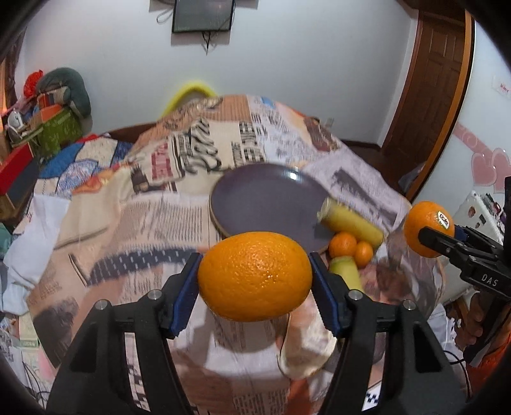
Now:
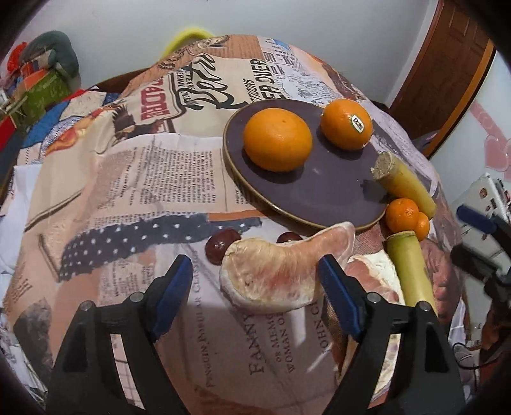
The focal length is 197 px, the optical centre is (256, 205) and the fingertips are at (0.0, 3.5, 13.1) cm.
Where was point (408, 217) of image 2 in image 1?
[344, 247]
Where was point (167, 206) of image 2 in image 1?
[171, 242]
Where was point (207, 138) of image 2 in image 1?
[199, 197]
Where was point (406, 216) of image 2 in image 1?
[342, 246]
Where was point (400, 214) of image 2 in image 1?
[337, 245]
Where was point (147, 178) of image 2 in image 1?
[158, 223]
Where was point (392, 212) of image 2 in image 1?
[332, 244]
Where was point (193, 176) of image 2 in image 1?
[189, 224]
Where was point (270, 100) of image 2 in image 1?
[247, 166]
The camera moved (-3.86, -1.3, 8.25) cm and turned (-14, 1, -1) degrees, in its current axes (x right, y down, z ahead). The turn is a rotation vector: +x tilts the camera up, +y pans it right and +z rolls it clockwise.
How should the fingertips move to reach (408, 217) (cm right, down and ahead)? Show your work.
Same point in image 1: (344, 247)
Lens distortion: too large to triangulate
Estimated depth ≈ 14.2 cm
Right of the camera ≈ 14.1 cm
Down from the camera ≈ 1.1 cm
From the fingertips = (right, down, depth) − fingertips = (14.1, 1.1, 14.2) − (0.0, 3.5, 13.1) = (14.1, -2.4, 1.1) cm
Between the fingers? no
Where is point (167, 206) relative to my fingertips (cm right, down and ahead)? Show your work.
Same point in image 1: (171, 242)
Lens distortion: too large to triangulate
Estimated depth ≈ 13.8 cm
Right of the camera ≈ -6.7 cm
Down from the camera ≈ 0.1 cm
From the fingertips = (right, down, depth) − fingertips = (-6.7, 0.1, 13.8) − (0.0, 3.5, 13.1) = (-6.7, -3.4, 0.7) cm
Between the fingers? no
